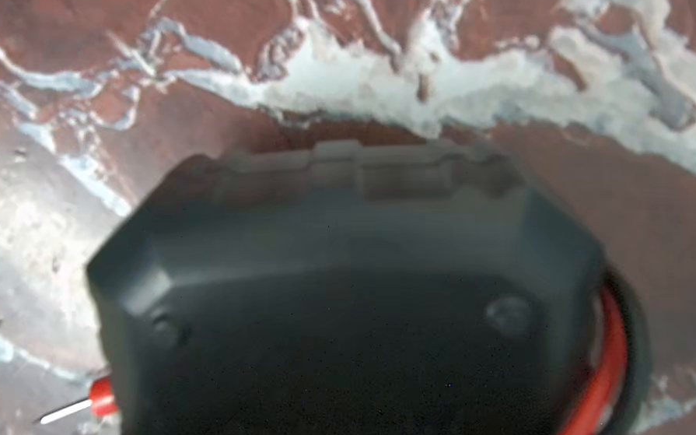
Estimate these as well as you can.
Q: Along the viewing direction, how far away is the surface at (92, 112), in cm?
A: 9.9
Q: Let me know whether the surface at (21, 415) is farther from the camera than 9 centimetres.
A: Yes
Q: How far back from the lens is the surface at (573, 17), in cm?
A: 9.4
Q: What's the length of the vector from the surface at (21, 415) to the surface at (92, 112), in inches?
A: 2.6
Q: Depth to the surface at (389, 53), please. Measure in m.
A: 0.096
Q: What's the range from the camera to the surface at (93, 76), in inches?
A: 3.8
